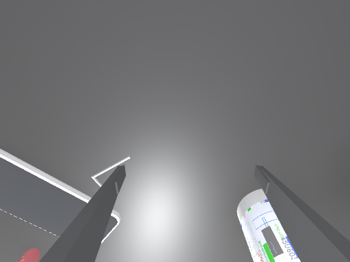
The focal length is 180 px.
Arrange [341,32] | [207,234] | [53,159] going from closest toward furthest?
[341,32] < [53,159] < [207,234]

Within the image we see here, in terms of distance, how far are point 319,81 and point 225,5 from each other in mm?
98

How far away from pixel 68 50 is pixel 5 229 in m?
0.239

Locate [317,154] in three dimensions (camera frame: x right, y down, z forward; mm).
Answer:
(136, 23, 174)

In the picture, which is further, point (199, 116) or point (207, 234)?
point (207, 234)

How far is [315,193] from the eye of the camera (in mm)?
192

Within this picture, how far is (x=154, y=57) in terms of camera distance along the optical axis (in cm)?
14.4

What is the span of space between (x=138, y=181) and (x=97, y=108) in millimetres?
85

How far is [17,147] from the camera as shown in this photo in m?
0.179

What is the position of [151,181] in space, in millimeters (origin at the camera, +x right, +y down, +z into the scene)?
(-25, 53, 191)

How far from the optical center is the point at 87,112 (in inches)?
6.42

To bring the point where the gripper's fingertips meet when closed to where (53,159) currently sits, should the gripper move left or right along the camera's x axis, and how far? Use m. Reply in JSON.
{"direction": "left", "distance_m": 0.134}

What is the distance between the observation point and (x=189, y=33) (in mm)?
137

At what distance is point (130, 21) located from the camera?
0.134 meters

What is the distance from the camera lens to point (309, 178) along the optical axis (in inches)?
7.27

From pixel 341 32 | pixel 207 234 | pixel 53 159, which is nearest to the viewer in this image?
pixel 341 32

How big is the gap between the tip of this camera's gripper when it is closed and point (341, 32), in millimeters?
151

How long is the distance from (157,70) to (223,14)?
6.3 cm

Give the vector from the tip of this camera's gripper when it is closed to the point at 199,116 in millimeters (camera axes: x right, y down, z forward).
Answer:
(12, -41, 31)

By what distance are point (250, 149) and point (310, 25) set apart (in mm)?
106

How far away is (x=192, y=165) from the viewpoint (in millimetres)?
182

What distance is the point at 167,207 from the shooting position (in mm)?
205

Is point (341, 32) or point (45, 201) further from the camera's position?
point (45, 201)

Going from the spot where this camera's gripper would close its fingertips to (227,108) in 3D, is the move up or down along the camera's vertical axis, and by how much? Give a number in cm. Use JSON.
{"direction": "up", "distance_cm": 4.8}

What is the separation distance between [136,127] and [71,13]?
0.324ft

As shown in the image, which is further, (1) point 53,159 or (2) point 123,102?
(1) point 53,159

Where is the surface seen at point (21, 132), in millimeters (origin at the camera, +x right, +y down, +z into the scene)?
(-147, 2, 173)
